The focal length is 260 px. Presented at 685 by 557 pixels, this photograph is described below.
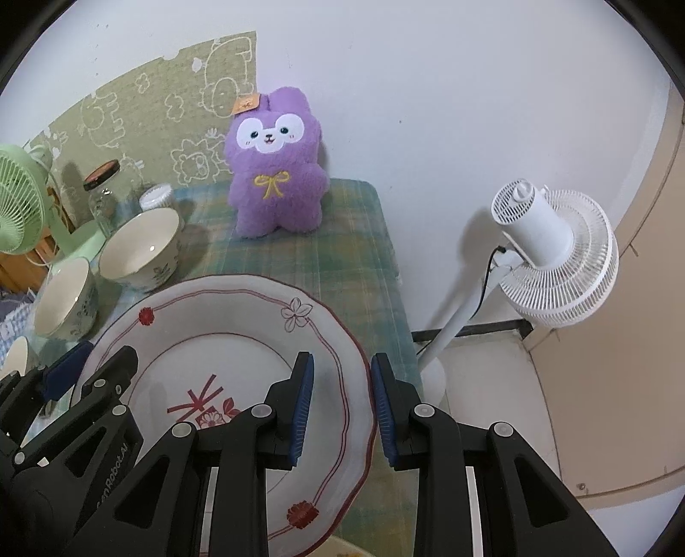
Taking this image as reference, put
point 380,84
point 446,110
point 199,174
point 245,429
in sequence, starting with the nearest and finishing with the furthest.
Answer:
point 245,429
point 380,84
point 446,110
point 199,174

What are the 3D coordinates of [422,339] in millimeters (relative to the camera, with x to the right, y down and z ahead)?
(333, 186, 1031)

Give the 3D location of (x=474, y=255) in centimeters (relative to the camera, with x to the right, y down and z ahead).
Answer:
(36.1, -10.5, 64.5)

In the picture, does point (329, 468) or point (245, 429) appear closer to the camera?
point (245, 429)

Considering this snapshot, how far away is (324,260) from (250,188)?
0.133 metres

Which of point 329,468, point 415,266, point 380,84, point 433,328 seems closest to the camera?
point 329,468

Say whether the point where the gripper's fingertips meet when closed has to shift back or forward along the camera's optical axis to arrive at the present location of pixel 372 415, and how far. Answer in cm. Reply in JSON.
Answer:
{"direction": "back", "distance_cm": 2.2}

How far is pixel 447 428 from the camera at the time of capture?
0.069m

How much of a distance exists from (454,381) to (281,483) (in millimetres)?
1019

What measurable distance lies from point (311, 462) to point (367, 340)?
0.525 feet

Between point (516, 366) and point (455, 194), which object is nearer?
point (455, 194)

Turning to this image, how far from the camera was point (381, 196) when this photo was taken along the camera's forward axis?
48.9 centimetres

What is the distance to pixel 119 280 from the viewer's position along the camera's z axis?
0.697 feet

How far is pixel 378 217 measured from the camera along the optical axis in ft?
1.260

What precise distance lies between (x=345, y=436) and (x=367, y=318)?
0.570ft

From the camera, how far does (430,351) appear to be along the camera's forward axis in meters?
0.732

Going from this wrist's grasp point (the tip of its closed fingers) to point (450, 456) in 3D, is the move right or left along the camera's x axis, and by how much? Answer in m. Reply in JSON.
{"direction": "right", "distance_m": 0.029}

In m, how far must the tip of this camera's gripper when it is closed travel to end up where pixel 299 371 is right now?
0.031

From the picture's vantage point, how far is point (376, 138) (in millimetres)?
391

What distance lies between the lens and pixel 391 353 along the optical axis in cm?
25.0

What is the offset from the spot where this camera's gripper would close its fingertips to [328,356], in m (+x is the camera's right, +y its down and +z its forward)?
(-0.007, -0.005, 0.003)

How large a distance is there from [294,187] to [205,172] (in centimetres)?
23.1

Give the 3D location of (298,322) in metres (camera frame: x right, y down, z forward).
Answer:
(-0.024, 0.016, 0.147)

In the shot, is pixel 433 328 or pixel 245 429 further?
pixel 433 328

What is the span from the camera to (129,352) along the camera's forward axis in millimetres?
117

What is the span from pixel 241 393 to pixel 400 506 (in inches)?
6.30

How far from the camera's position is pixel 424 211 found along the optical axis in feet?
1.715
